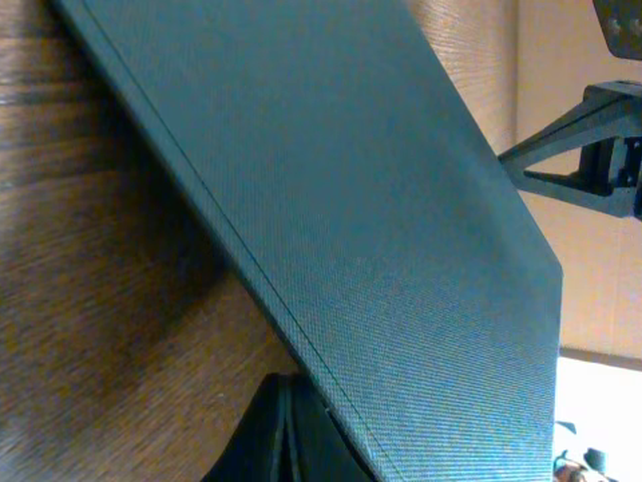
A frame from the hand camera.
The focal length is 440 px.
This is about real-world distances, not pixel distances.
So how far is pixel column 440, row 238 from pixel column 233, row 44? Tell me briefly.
Approximately 3.7 inches.
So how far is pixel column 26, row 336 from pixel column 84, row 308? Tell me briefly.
Approximately 0.5 inches.
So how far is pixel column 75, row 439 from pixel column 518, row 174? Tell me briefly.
Approximately 10.5 inches.
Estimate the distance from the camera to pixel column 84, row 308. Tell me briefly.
About 3.4 inches.
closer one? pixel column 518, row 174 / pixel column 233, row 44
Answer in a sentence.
That's pixel column 233, row 44.
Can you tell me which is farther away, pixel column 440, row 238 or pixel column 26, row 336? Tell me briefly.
Pixel column 440, row 238, I'd say.
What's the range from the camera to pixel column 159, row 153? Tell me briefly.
Around 3.2 inches.
